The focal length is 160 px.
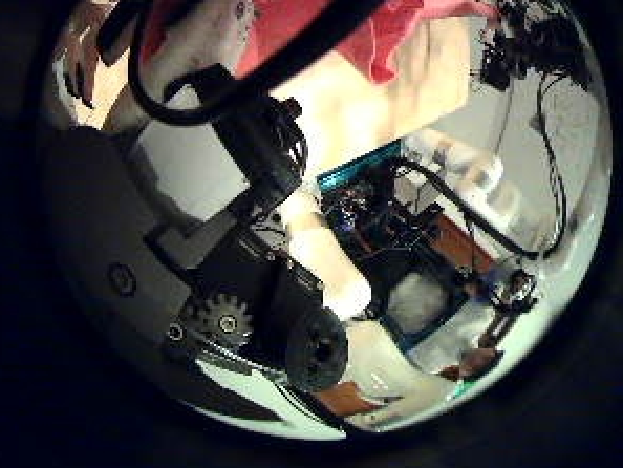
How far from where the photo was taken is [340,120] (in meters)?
0.260

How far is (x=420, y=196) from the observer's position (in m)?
1.125

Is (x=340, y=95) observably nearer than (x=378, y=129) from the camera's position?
Yes

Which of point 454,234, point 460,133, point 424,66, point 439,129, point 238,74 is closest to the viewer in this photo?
point 238,74

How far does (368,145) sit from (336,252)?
0.263m

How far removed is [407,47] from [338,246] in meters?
0.468

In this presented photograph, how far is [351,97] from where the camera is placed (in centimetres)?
22.1

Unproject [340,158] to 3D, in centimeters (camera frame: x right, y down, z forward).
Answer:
(6.9, -17.1, 33.9)

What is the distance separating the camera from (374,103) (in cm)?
24.4

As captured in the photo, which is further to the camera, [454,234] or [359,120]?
[454,234]

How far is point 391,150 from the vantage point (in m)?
0.429

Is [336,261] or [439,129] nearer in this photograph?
[336,261]

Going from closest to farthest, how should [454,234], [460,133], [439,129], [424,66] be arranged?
[424,66] → [460,133] → [439,129] → [454,234]

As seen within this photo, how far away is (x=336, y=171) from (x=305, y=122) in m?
0.200

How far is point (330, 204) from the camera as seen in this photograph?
548 mm

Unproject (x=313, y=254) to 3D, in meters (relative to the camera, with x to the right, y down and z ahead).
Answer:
(0.003, 0.036, 0.293)

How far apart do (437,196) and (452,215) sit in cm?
25.7

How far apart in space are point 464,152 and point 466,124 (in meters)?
0.894

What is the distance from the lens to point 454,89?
25.3 cm

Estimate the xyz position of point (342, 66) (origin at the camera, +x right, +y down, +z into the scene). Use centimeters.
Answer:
(5.5, -28.2, 16.4)

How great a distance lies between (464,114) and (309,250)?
131.0 centimetres

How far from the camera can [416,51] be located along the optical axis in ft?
0.471

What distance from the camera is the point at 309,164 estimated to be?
327 mm
